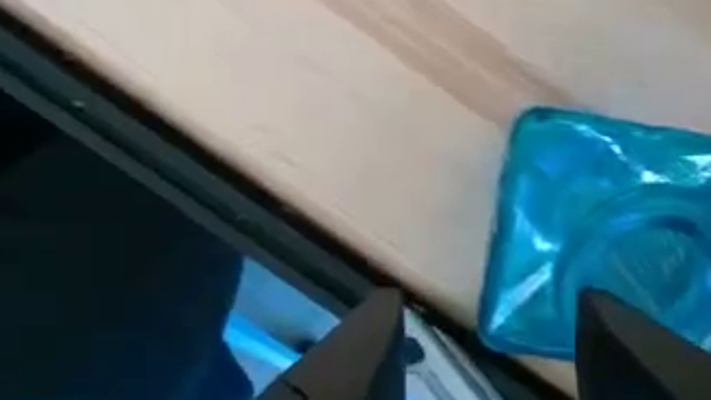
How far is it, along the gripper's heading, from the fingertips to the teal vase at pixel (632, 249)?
Still 5.4 cm.
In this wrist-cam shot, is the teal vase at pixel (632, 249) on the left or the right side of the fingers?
For the teal vase at pixel (632, 249), it's right.
